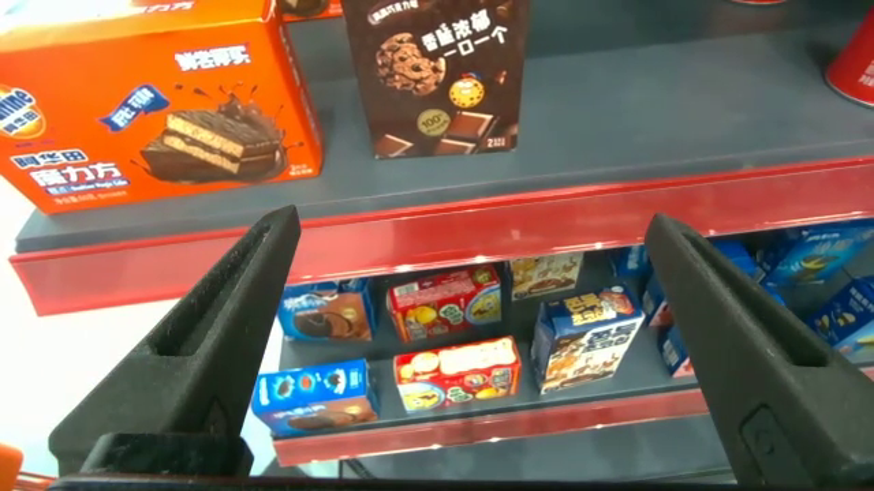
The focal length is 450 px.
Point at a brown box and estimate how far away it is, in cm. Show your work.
Position in the image: (439, 48)
Opposite edges: (358, 79), (522, 79)
Size in the image = 522 - 358 = 164 px
True size ≈ 8.0 cm
Depth = focal length * true size / size in the image = 450 * 8.0 / 164 = 22.0 cm
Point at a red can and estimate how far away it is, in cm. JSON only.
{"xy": [851, 70], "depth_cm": 28.2}
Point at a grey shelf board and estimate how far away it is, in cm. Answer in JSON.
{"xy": [678, 90], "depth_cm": 29.4}
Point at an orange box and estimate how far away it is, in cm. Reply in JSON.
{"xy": [156, 107], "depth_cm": 21.0}
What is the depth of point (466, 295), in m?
0.545
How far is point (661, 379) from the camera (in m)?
0.538
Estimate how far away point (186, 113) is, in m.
0.214
